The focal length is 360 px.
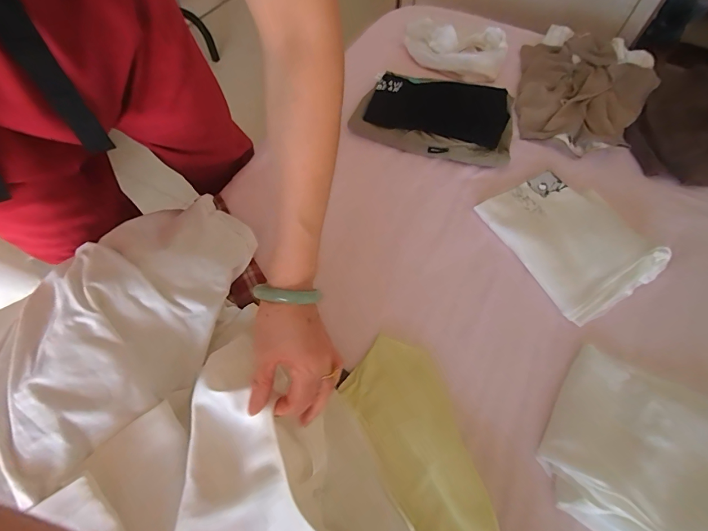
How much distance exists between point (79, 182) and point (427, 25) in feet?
2.523

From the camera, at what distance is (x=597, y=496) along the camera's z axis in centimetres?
38.6

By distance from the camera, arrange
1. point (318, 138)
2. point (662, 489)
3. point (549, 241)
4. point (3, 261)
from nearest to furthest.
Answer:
1. point (318, 138)
2. point (662, 489)
3. point (549, 241)
4. point (3, 261)

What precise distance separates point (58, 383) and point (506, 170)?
0.694m

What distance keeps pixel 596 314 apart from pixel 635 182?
323 millimetres

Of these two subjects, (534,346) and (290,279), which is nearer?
(290,279)

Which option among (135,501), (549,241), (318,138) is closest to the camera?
(318,138)

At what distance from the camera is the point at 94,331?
14.60 inches

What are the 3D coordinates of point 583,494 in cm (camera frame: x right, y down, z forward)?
(25.0, 25.0, 39.0)

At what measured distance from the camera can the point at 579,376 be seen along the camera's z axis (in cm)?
46.4

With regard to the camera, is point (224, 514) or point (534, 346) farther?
point (534, 346)

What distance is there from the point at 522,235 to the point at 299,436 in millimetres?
423

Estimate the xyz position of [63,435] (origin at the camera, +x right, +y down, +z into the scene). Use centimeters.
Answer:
(-27.3, 16.0, 33.6)

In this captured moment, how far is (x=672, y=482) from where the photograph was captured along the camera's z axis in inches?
16.06

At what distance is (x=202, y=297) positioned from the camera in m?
0.439

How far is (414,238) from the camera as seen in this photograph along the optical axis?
588 millimetres

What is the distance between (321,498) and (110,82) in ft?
1.798

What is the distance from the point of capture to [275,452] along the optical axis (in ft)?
1.099

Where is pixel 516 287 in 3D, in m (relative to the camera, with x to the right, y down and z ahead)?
(0.245, 0.033, 0.538)

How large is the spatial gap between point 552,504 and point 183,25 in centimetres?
78.9

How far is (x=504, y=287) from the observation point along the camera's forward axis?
536 mm

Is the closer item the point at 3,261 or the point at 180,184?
the point at 3,261

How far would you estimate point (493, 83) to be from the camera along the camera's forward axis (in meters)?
0.749
